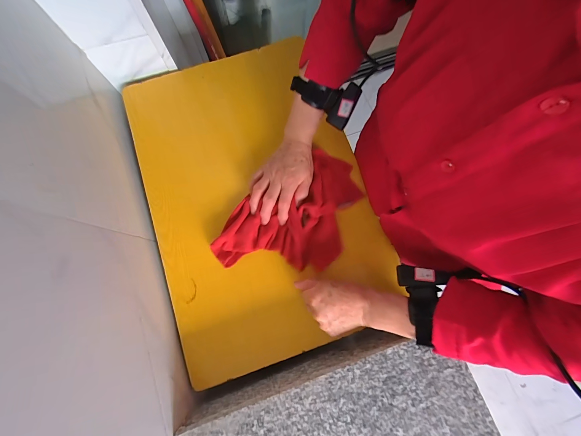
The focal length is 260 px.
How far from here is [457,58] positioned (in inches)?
7.95

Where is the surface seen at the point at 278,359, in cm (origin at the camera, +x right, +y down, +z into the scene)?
(-2.0, 23.1, 42.2)

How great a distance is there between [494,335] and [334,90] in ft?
1.24

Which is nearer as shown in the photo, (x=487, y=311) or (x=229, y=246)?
(x=487, y=311)

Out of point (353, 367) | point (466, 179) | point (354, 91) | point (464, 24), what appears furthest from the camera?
point (354, 91)

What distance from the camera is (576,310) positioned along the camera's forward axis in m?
0.22

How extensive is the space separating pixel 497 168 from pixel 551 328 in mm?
174

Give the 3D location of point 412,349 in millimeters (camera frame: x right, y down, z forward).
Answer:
(168, 182, 358)

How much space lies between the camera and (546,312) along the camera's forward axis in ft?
0.81

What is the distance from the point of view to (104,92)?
0.55m

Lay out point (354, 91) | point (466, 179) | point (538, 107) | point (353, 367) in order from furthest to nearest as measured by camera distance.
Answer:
point (354, 91) > point (353, 367) > point (466, 179) > point (538, 107)

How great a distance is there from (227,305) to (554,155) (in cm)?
43.9

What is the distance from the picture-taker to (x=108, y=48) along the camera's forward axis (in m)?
0.48

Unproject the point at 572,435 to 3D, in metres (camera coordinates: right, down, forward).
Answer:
(1.082, 0.836, 0.994)

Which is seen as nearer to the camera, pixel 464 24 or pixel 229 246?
pixel 464 24

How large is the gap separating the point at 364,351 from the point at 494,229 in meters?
0.25

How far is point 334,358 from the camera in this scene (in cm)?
40.1

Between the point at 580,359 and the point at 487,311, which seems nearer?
the point at 580,359

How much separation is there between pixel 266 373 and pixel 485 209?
1.298 ft

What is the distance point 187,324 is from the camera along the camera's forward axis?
1.423ft

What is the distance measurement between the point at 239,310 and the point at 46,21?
0.56 meters

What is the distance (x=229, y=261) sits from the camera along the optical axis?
451 millimetres

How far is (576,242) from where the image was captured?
17.5 cm
